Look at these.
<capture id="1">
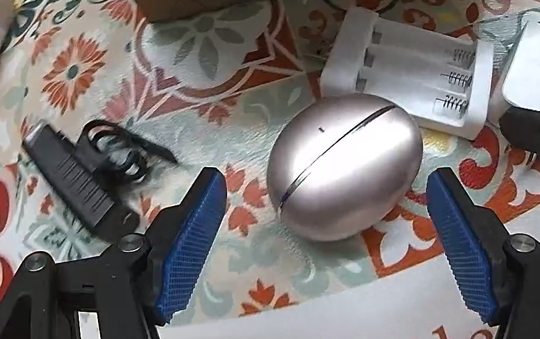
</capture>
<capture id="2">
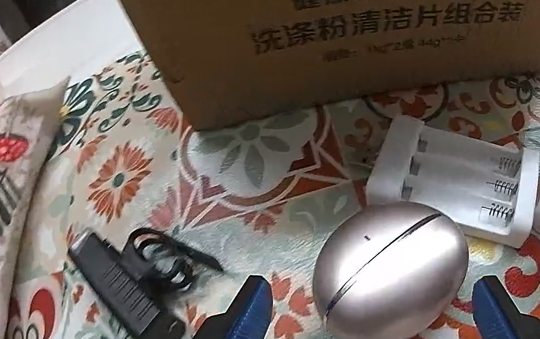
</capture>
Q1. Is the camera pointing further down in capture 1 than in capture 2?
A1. Yes.

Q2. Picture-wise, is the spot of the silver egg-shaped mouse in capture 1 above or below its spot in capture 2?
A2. Above.

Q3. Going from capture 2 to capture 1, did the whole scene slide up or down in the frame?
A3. Up.

